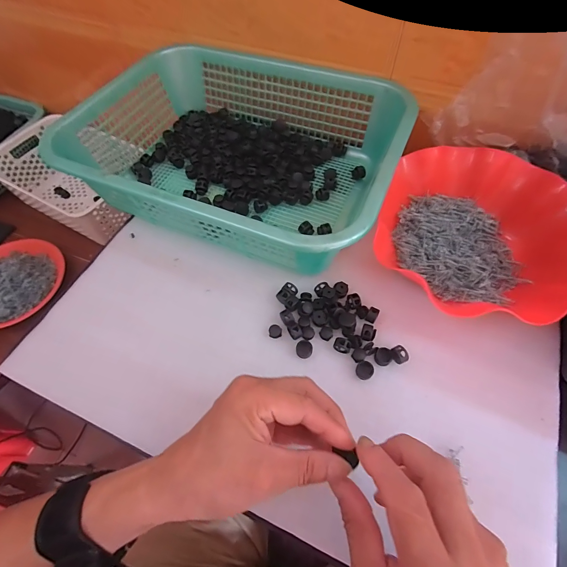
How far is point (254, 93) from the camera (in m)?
0.366
